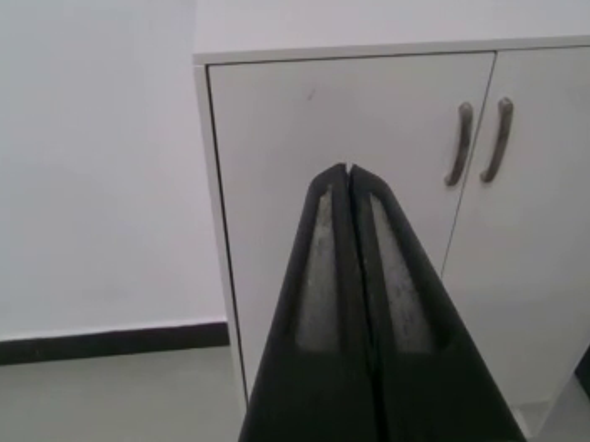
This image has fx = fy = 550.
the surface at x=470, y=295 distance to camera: 76.8 cm
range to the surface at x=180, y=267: 110.0 cm
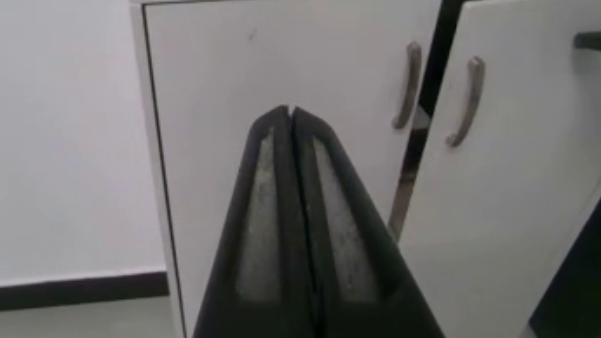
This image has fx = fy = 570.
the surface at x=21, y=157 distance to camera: 92.8 cm
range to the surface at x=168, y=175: 59.5 cm
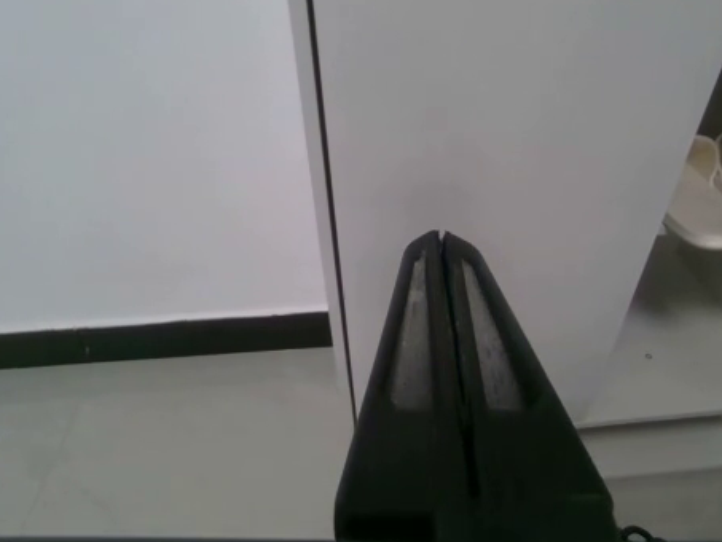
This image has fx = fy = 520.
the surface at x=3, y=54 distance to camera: 61.2 cm
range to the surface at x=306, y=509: 71.9 cm
